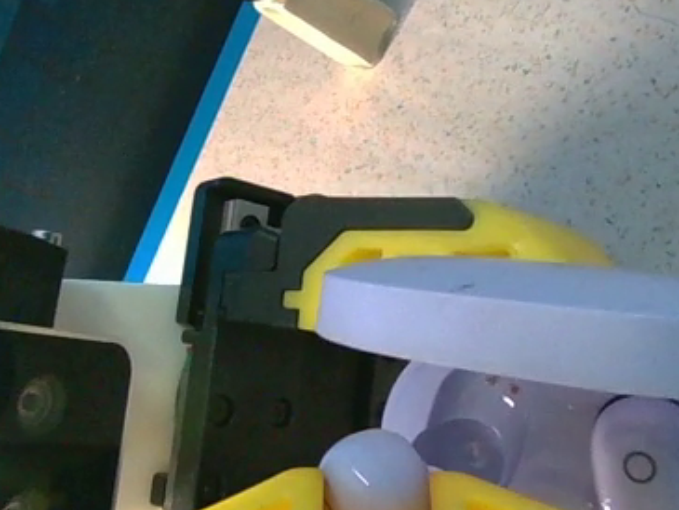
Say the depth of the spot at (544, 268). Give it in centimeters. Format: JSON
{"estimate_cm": 9.4}
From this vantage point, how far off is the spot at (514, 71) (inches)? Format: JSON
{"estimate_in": 15.5}
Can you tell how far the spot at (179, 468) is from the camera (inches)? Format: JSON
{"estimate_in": 6.0}
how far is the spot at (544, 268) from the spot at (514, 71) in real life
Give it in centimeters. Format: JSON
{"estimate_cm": 32.3}
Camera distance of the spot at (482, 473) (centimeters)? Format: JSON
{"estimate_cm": 11.0}
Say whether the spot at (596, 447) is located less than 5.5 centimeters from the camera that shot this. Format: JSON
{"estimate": false}
